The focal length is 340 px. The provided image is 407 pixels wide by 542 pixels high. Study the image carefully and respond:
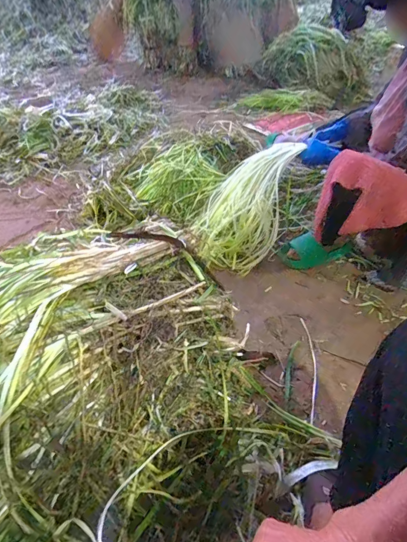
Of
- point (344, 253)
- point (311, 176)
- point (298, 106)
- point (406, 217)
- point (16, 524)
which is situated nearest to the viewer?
point (16, 524)

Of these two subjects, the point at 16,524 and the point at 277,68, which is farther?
the point at 277,68

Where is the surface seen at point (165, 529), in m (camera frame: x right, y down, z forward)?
(-0.060, 0.412, 0.524)

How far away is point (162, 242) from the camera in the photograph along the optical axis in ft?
2.088

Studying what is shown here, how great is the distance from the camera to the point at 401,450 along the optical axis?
526 mm

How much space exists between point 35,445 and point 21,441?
2.0cm

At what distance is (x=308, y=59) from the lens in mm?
2287

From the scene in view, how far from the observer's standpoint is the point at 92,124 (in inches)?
73.93

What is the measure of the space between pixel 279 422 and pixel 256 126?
5.719ft

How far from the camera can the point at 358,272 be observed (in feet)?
3.536

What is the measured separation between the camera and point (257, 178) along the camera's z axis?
1.130m

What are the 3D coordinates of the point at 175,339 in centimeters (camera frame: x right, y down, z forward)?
(-4.9, 12.1, 59.2)

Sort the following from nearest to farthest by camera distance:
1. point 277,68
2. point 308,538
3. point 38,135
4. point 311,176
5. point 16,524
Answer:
point 308,538 → point 16,524 → point 311,176 → point 38,135 → point 277,68

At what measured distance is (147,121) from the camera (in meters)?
2.077

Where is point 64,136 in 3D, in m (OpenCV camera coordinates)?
(-0.718, -0.694, 1.793)

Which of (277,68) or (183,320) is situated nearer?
(183,320)

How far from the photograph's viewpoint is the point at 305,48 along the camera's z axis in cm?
227.5

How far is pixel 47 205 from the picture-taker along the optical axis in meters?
1.431

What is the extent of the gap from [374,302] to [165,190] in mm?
816

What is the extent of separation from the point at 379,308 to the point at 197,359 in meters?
0.638

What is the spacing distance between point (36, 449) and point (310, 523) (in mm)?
450

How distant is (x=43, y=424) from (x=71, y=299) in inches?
7.69

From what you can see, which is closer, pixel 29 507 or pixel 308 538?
pixel 308 538
